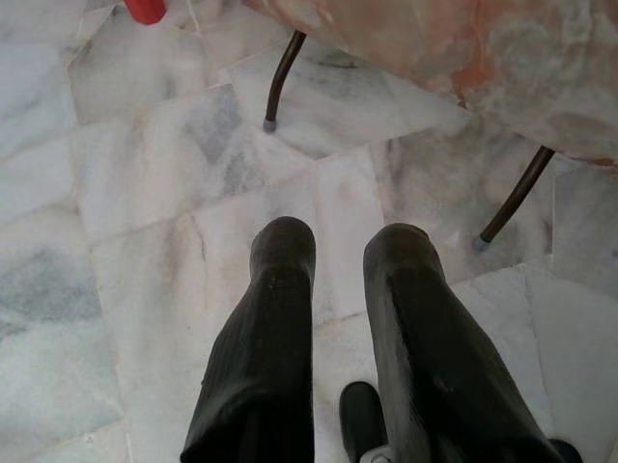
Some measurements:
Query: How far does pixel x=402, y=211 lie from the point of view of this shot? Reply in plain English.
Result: Pixel x=402, y=211 sits about 71.7cm away.
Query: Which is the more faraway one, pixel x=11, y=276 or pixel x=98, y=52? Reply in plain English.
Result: Pixel x=98, y=52, by depth.
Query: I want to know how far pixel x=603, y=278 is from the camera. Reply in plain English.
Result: Its depth is about 67.0cm.
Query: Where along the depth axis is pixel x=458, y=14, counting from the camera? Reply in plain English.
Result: Its depth is about 42.1cm.
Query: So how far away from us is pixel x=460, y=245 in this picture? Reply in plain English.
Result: Close to 69.2cm.
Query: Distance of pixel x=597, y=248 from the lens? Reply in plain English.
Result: 68.7cm or so.
